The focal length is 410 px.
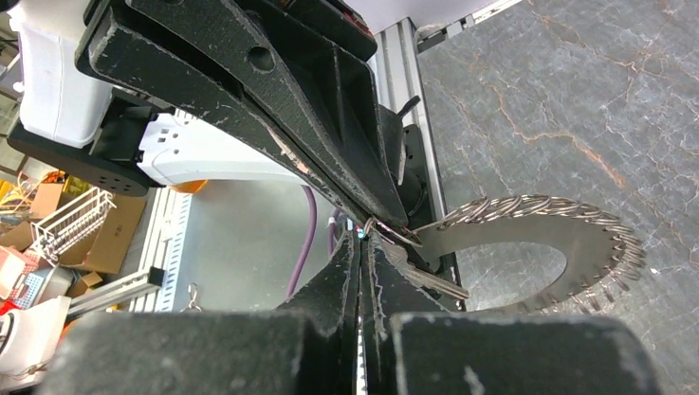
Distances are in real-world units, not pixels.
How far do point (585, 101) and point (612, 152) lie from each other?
66 mm

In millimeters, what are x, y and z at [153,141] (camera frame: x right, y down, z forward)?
(-195, -56, 415)

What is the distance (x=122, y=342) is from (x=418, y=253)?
0.485ft

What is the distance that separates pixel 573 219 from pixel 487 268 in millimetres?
246

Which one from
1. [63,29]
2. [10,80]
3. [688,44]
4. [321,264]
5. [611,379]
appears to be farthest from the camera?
[10,80]

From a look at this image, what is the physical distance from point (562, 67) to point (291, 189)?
15.21 inches

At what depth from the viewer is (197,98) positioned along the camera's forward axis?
5.81 inches

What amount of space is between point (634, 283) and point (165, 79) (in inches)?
14.24

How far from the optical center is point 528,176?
0.411m

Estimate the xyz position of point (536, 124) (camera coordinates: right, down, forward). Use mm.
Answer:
(201, -78, 430)

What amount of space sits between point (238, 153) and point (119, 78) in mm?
258

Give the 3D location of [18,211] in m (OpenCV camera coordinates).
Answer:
(-1.967, 0.084, 2.503)

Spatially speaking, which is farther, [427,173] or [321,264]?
[321,264]

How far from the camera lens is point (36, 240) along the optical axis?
2.342 m

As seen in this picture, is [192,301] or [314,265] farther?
[192,301]

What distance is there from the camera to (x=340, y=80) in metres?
0.183

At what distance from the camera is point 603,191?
363mm

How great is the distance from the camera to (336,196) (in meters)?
0.157

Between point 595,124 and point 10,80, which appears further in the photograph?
point 10,80

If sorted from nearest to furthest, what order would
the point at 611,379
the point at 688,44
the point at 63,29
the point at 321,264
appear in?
the point at 611,379 < the point at 63,29 < the point at 688,44 < the point at 321,264

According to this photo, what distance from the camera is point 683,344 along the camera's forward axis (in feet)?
0.951

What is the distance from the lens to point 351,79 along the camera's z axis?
0.611ft

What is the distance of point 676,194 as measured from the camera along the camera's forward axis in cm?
32.9
